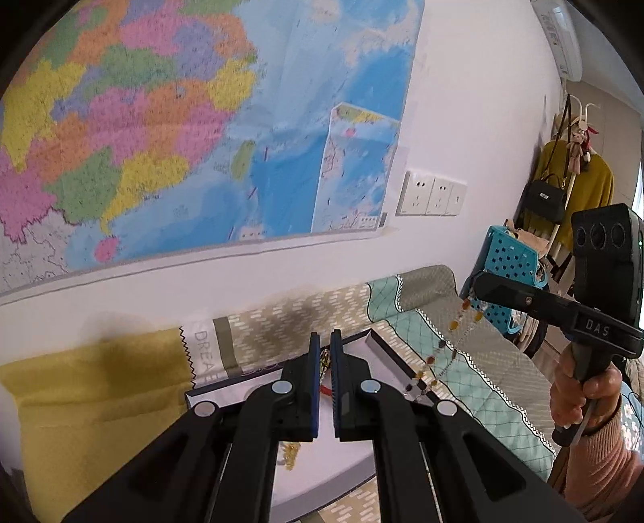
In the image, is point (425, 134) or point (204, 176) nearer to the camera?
point (204, 176)

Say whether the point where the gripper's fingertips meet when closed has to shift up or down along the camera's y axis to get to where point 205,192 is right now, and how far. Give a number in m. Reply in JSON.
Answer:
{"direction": "up", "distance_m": 0.130}

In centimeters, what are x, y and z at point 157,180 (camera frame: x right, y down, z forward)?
(-17.3, -10.3, 20.2)

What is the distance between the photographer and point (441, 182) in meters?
0.45

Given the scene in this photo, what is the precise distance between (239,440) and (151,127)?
10.55 inches

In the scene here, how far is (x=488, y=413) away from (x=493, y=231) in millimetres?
712

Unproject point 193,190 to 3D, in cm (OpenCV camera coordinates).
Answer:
(-14.2, -9.7, 23.2)

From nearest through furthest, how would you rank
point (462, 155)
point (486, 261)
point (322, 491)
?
point (322, 491) < point (462, 155) < point (486, 261)

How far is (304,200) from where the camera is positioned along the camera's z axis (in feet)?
1.04

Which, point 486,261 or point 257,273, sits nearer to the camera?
point 257,273

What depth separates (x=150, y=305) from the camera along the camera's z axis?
0.27 metres

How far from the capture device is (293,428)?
6.4 cm

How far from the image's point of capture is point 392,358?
36.3 cm

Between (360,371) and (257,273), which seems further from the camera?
(257,273)

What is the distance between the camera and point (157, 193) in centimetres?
20.9

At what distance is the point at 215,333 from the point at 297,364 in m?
0.27

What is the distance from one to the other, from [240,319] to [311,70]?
349 mm

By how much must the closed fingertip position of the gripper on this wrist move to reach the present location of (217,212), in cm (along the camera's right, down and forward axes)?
(-12.3, -11.2, 13.2)

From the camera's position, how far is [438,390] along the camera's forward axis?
0.34 m

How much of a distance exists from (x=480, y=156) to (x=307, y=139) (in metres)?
0.51

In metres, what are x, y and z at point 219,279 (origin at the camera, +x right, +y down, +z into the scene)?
(-0.140, 0.002, 0.313)

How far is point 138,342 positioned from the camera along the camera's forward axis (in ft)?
0.87

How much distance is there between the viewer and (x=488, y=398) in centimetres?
32.2

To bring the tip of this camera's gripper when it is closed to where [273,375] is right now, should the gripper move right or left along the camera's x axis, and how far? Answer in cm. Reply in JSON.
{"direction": "left", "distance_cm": 6.6}

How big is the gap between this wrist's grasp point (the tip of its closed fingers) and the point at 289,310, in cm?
26.2

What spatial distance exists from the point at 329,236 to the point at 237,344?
219 millimetres

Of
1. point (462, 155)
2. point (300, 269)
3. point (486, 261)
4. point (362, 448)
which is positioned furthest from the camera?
point (486, 261)
